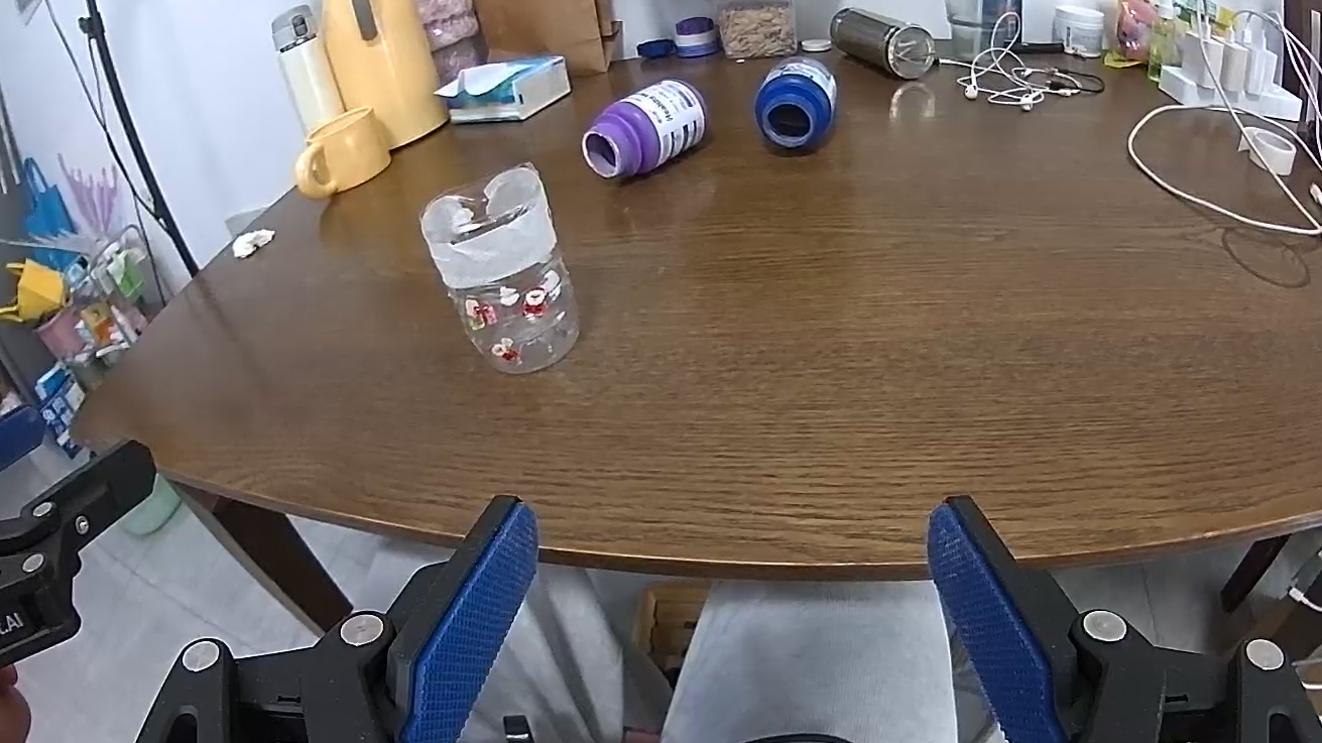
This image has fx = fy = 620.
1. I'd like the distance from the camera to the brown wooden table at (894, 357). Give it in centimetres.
It's about 29.0 centimetres away.
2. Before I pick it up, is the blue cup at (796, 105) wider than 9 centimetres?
No
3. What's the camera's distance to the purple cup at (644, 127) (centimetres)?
It's roughly 45.4 centimetres from the lens.
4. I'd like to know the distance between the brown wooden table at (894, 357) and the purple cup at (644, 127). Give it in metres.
Roughly 0.277 metres in a straight line.
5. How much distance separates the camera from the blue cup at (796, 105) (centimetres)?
The camera is 45.8 centimetres from the blue cup at (796, 105).
